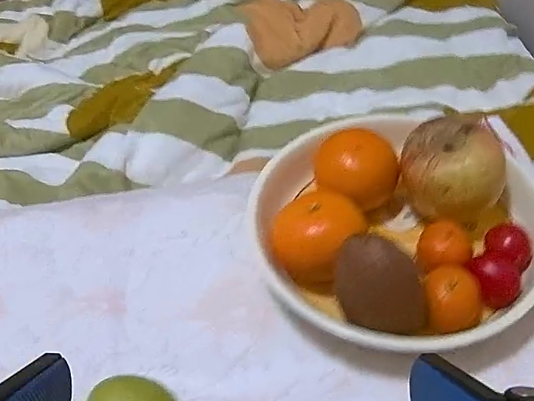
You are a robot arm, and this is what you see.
Question: If a vertical crop line were drawn between the kiwi at (378, 286) and the red oval fruit at (505, 239), which side, right or left, should you keep to retain the kiwi at (378, 286)?
Options: right | left
Answer: left

Question: Suppose each object is pasted where the other one was. Is the red oval fruit at (505, 239) now to the right or left of the kiwi at (378, 286)?
Options: left | right
Answer: left

